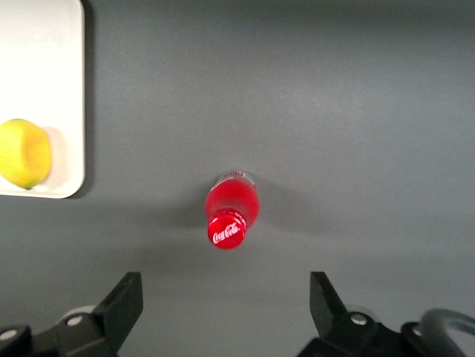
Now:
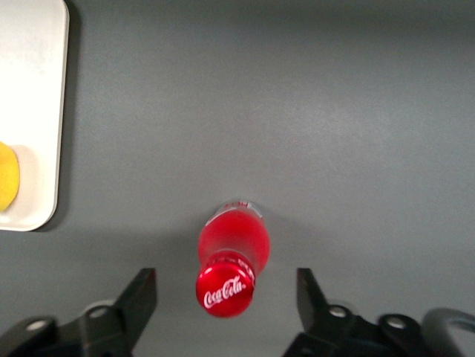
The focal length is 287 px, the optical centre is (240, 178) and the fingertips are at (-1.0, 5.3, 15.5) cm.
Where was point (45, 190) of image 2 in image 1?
[74, 164]
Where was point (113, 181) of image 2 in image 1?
[131, 155]
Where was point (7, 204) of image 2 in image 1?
[44, 177]
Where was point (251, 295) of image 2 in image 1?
[244, 235]
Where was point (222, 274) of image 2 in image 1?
[225, 221]
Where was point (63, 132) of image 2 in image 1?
[86, 114]
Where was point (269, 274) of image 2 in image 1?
[261, 230]
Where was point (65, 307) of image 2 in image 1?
[94, 260]
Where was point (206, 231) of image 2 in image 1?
[211, 195]
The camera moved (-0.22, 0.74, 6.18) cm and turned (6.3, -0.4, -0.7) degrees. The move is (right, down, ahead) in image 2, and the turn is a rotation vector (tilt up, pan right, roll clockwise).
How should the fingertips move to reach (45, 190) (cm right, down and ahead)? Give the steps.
In image 1: (74, 164)
Lens distortion: small
Without the rotation = (74, 164) rotated by (-6.3, 0.4, 0.7) degrees = (77, 194)
Shift in x = 77 - 45 = 32 px
Pixels from centre = 77 - 240 = -163 px
Depth = (focal length · move right - pixels from centre · move ahead) / shift = (287 · (-0.22) - (-163) · 6.18) / 32 = (-63.14 - (-1007.34)) / 32 = 944.2 / 32 = 29.5 cm
Right of the camera ≈ -20.3 cm
Down from the camera ≈ 1.2 cm
Offset = (right, down, depth) - fingertips = (-20.3, 1.2, 29.5) - (-1.0, 5.3, 15.5) = (-19.3, -4.1, 14.0) cm
Would the fingertips close on that exact spot? no
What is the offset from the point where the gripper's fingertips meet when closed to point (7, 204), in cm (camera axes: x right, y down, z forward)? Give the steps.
In image 1: (44, 177)
Lens distortion: small
Without the rotation = (44, 177) rotated by (-6.3, 0.4, 0.7) degrees = (46, 206)
Shift in x = 46 - 7 = 39 px
Pixels from centre = 46 - 240 = -194 px
Depth = (focal length · move right - pixels from centre · move ahead) / shift = (287 · (-0.22) - (-194) · 6.18) / 39 = (-63.14 - (-1198.92)) / 39 = 1135.78 / 39 = 29.1 cm
Right of the camera ≈ -23.9 cm
Down from the camera ≈ 2.7 cm
Offset = (right, down, depth) - fingertips = (-23.9, 2.7, 29.1) - (-1.0, 5.3, 15.5) = (-22.9, -2.6, 13.6) cm
Would the fingertips close on that exact spot? no
